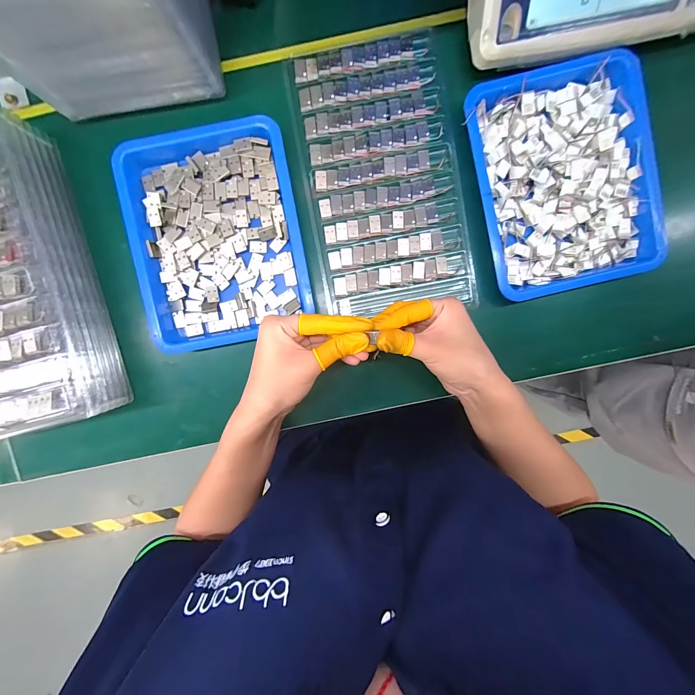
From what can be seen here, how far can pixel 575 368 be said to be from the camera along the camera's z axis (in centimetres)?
34.4

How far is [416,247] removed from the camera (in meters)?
0.326

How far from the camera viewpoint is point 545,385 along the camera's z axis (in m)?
0.697

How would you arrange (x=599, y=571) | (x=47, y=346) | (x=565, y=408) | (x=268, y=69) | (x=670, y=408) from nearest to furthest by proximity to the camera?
(x=599, y=571)
(x=47, y=346)
(x=268, y=69)
(x=670, y=408)
(x=565, y=408)

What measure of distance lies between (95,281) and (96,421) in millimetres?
161

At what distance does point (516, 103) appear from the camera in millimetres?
303

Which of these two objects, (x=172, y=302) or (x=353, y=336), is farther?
(x=172, y=302)

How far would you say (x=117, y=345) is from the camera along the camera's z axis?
0.342 m

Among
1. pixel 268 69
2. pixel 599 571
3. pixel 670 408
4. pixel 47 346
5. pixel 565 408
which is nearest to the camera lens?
pixel 599 571

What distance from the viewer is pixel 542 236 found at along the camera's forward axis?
32.2 cm

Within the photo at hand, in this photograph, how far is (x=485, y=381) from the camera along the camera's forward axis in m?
0.253

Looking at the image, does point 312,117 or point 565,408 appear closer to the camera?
point 312,117

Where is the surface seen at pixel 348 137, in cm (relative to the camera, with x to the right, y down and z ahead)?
(0.1, -22.2, 31.8)

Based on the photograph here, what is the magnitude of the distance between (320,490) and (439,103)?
0.397 metres

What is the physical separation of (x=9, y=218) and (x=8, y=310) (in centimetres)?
8.4

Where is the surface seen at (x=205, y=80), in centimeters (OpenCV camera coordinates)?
(-14.2, -26.6, 30.0)

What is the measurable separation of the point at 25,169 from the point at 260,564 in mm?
404

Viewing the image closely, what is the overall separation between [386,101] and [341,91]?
0.156 ft

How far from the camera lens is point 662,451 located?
43.7cm

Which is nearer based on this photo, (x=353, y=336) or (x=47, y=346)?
(x=353, y=336)

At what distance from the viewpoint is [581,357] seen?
34.1 cm

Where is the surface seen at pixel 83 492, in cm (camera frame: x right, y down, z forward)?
(-174.7, 96.3, 199.5)

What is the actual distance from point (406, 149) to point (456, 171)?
58 millimetres
